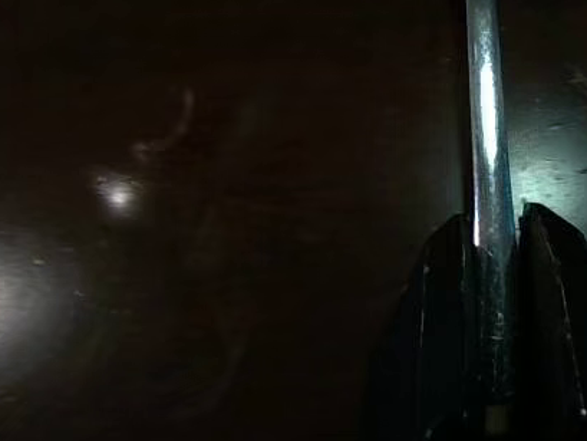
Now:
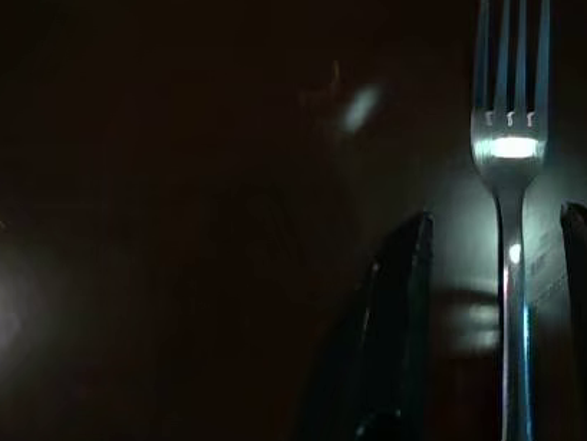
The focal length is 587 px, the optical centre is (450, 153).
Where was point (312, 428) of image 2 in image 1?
on the gripper
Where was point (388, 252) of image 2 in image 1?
on the gripper
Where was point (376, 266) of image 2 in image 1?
on the gripper
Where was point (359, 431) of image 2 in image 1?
on the gripper
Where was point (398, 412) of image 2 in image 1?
on the gripper
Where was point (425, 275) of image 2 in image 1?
on the gripper
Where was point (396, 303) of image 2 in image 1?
on the gripper
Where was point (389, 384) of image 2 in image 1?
on the gripper
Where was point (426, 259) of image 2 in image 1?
on the gripper
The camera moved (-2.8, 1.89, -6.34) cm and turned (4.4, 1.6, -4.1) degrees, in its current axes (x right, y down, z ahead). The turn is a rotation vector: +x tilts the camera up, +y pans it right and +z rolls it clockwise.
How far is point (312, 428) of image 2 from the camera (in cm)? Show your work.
Match in image 1: it moves with the camera, so can't triangulate
Estimated depth ≈ 6.7 cm
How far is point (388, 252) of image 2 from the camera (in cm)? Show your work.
Match in image 1: it moves with the camera, so can't triangulate
Estimated depth ≈ 9.2 cm
